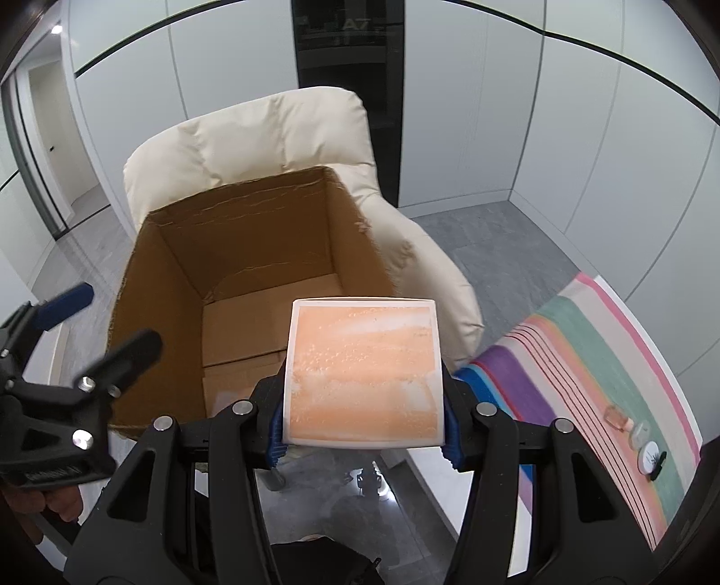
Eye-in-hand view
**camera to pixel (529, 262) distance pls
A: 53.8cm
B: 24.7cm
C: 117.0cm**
C

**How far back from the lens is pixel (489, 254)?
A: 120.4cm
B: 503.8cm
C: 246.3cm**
A

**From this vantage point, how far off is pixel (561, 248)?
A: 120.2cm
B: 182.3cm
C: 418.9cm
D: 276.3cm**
A

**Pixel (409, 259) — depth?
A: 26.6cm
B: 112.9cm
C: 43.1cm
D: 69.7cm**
C

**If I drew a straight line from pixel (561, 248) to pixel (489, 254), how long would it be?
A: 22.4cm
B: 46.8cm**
B

